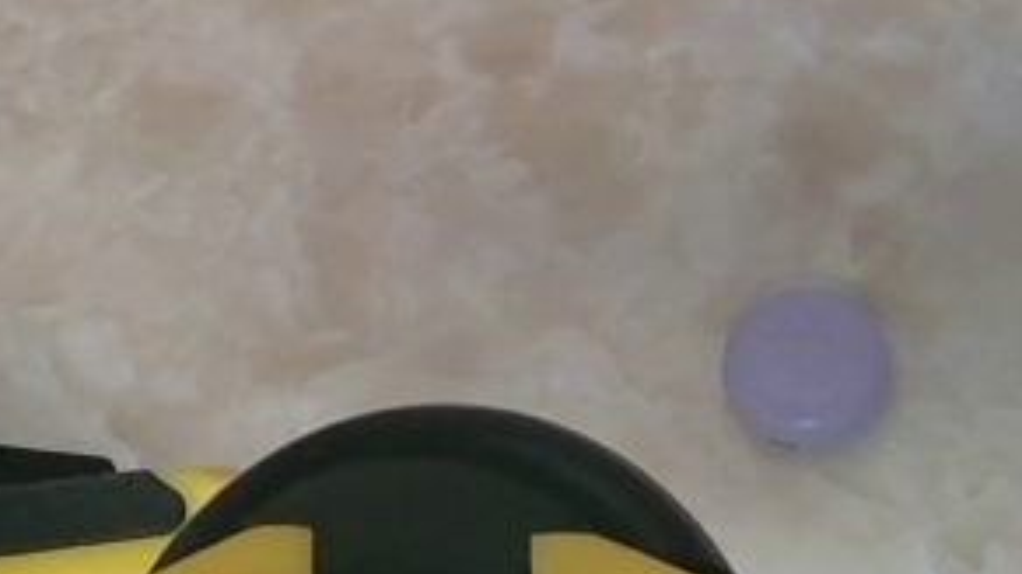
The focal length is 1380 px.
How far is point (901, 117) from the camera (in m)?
0.468
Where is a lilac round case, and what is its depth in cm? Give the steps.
Position in the image: (810, 369)
Edge pixels: (722, 371), (894, 371)
Apparent span = 894 - 722 = 172 px
Real span ≈ 5.0 cm
Depth = focal length × real span / apparent span = 1380 × 5.0 / 172 = 40.1 cm
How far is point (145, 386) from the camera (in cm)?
51.4
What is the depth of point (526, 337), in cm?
47.0
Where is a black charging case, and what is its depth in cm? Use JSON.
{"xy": [442, 512], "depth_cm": 9.7}
